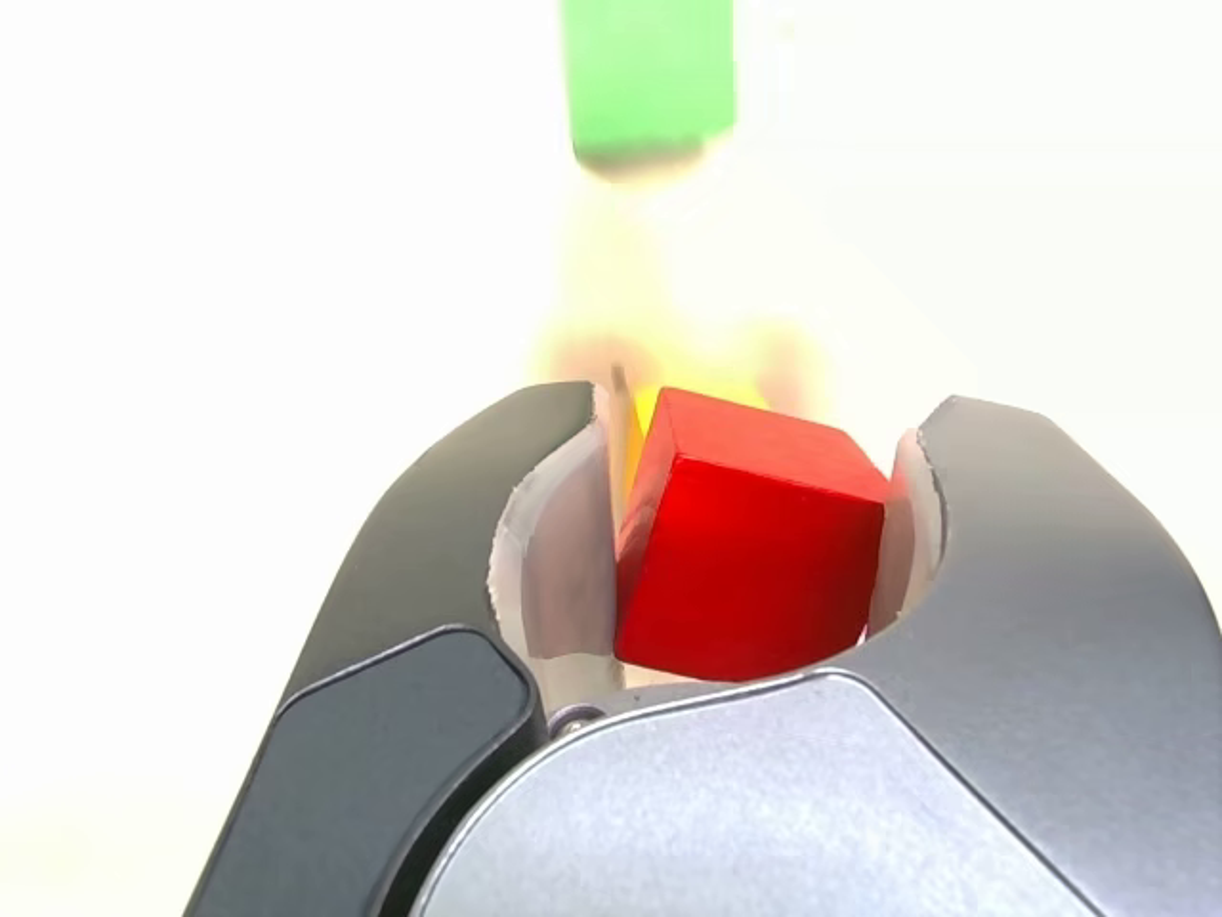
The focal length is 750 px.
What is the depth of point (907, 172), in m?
0.219
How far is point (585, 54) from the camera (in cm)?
17.1
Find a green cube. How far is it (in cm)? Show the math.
Position in the image: (650, 79)
Endpoints: (566, 87), (734, 81)
Size in pixels = √((734 − 566)² + (87 − 81)²) = 168 px
Actual size ≈ 3.9 cm
Distance from the camera = focal length × actual size ÷ size in pixels = 750 × 3.9 ÷ 168 = 17.4 cm
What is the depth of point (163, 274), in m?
0.219
